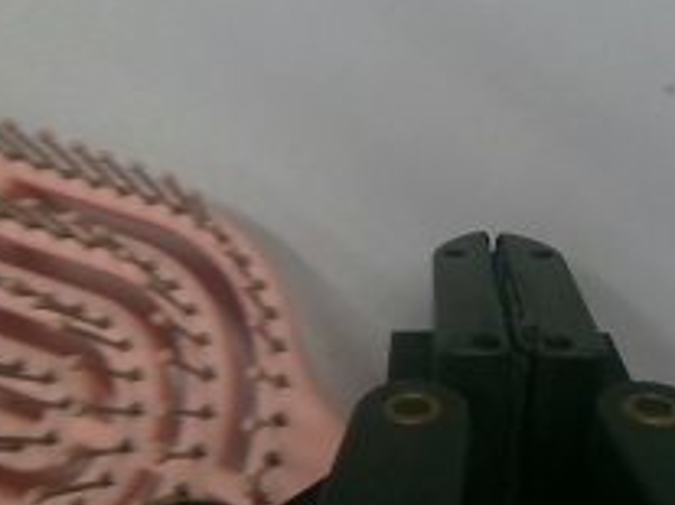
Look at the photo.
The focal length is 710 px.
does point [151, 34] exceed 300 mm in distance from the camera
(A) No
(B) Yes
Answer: A
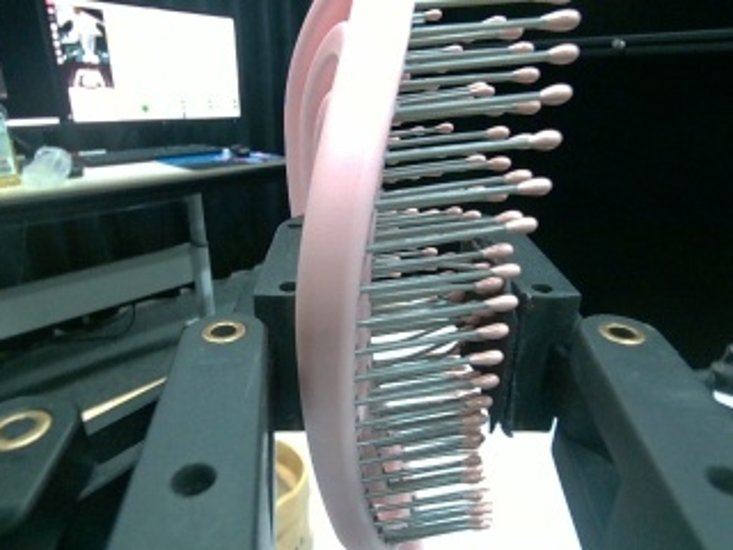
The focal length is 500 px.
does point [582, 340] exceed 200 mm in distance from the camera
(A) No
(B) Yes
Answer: A
